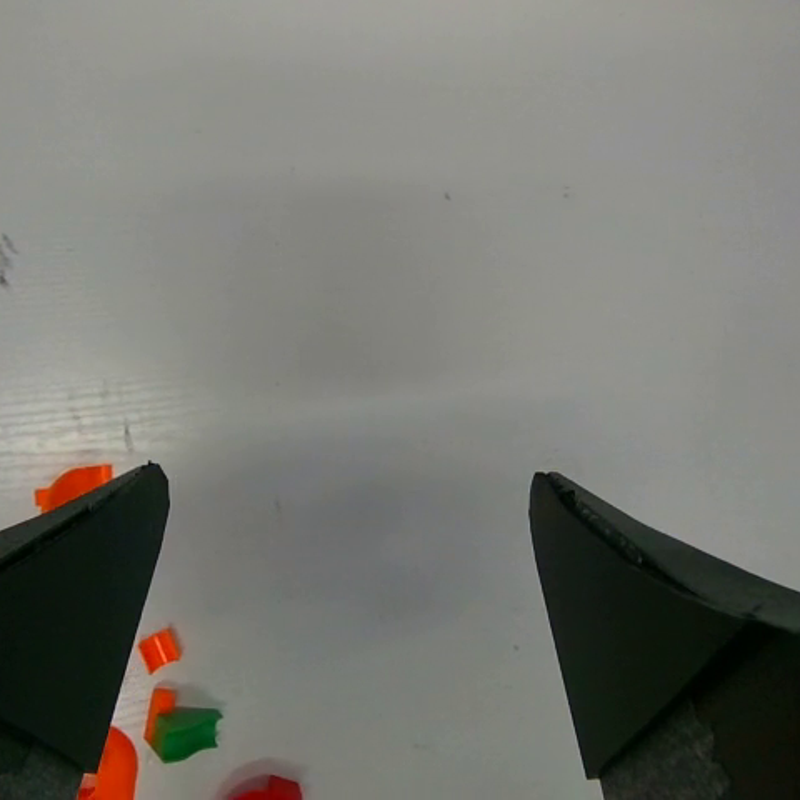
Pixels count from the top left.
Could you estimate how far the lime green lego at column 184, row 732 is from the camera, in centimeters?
It's about 30.8 centimeters away.
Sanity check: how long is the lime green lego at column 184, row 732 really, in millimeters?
Roughly 30 millimeters at its longest.
